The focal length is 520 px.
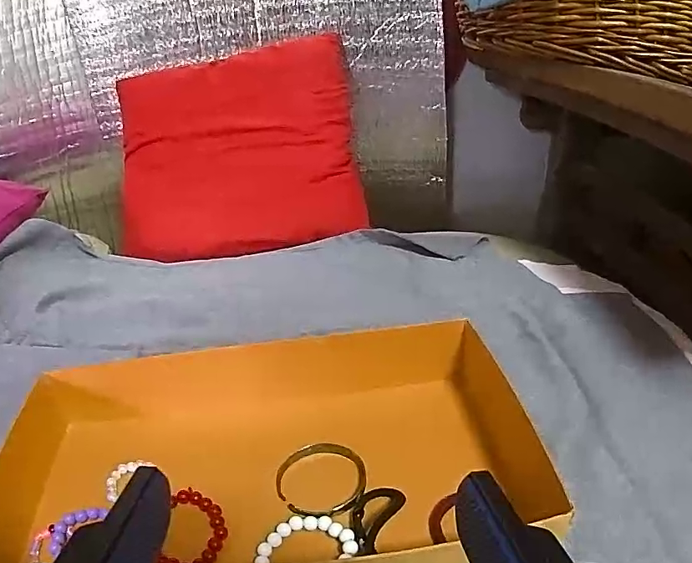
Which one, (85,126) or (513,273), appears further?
(85,126)

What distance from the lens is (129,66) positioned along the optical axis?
846 millimetres

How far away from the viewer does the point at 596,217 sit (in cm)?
95.4

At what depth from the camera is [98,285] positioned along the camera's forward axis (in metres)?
0.612

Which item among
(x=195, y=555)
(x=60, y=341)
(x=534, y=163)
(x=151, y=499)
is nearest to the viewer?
(x=151, y=499)

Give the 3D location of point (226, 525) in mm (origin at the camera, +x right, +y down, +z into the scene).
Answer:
(-77, 159, 302)

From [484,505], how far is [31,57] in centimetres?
106.3

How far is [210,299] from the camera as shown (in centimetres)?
59.4

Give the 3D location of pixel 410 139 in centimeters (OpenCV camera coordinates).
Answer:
(12.7, -27.6, 96.5)

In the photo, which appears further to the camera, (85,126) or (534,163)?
(534,163)

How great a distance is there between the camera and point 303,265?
0.653m

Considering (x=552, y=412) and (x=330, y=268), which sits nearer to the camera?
(x=552, y=412)

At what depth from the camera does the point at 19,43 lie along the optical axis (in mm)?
778

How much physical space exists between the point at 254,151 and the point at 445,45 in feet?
1.331

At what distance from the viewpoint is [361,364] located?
411 millimetres

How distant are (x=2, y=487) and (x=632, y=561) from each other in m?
0.434

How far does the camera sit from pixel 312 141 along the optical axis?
32.03 inches

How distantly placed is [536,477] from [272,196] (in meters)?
0.605

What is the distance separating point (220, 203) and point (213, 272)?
164 millimetres

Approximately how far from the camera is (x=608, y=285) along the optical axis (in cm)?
57.3

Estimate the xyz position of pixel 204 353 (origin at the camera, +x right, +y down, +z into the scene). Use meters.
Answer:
(-0.110, 0.055, 0.387)

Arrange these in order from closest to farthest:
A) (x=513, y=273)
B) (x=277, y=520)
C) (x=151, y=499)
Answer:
(x=151, y=499), (x=277, y=520), (x=513, y=273)

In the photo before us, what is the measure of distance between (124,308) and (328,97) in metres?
0.495
